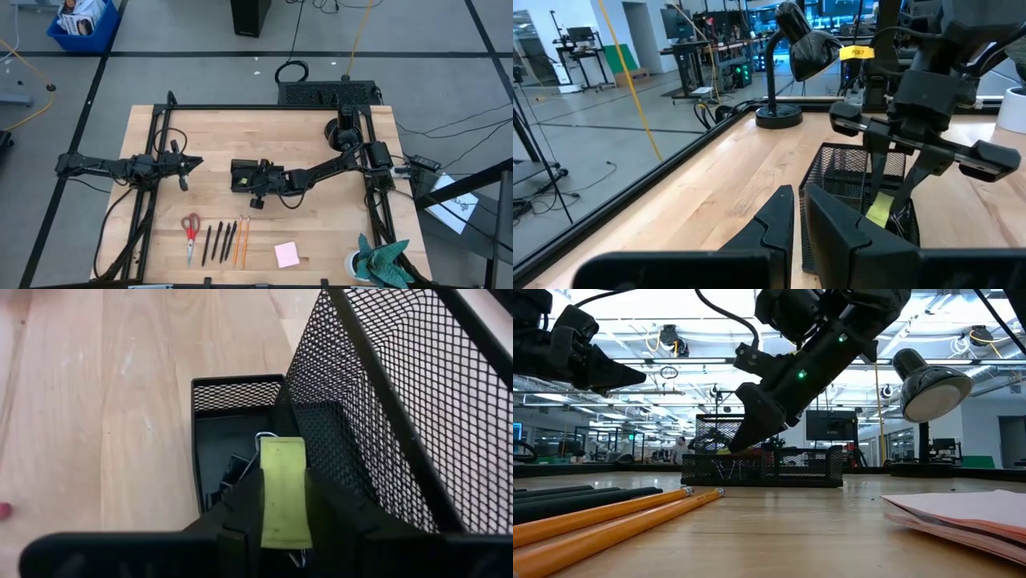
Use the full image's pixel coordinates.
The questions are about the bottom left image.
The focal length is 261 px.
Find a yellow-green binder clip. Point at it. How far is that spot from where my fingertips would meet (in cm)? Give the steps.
Where the fingertips would meet: pixel (282, 479), depth ≈ 10.9 cm
Yellow-green binder clip: pixel (282, 489), depth ≈ 10.3 cm
Forward = object depth − fingertip depth = 10.3 − 10.9 = -0.6 cm
Right of the fingertips ≈ -0.1 cm
Down from the fingertips ≈ 0.3 cm
Total distance = √(forward² + right² + down²) = √((-0.6)² + (-0.1)² + 0.3²) = 0.7 cm
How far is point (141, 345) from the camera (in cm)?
18.9
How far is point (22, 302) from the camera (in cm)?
18.6
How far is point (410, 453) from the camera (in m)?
0.074
